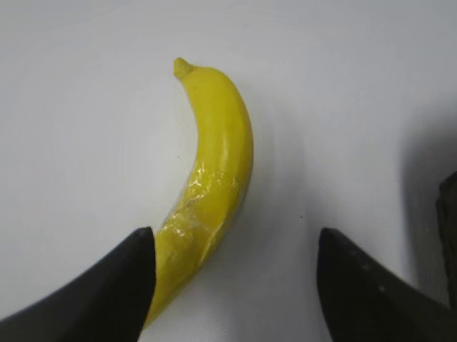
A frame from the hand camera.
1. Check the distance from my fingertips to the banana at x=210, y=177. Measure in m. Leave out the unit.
0.085
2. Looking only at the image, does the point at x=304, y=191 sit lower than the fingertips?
no
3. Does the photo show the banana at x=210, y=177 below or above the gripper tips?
above
